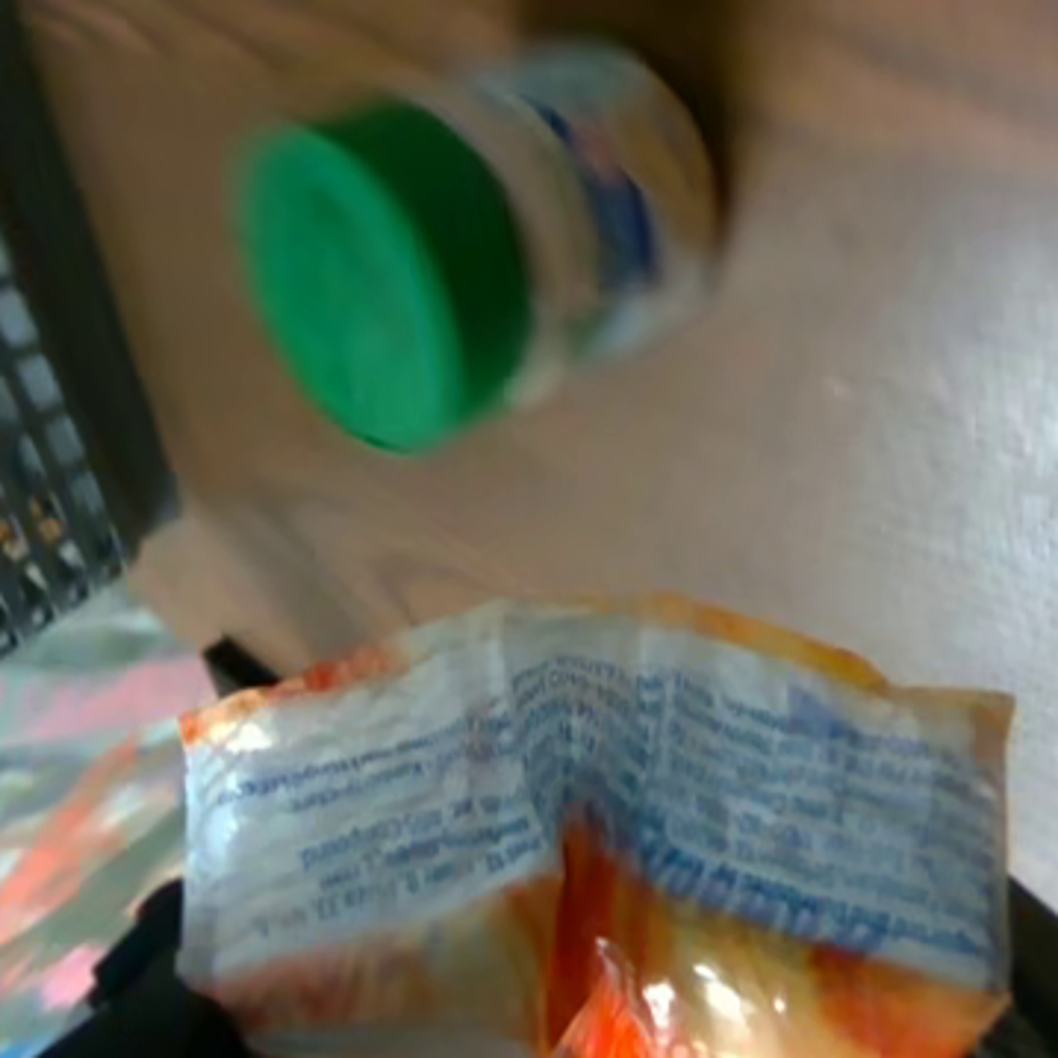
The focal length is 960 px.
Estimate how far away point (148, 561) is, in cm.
72.2
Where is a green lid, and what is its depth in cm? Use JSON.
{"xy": [378, 234], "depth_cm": 16.7}
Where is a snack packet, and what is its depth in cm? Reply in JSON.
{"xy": [593, 829], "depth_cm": 6.8}
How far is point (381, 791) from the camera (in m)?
0.068
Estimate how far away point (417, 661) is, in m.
0.075
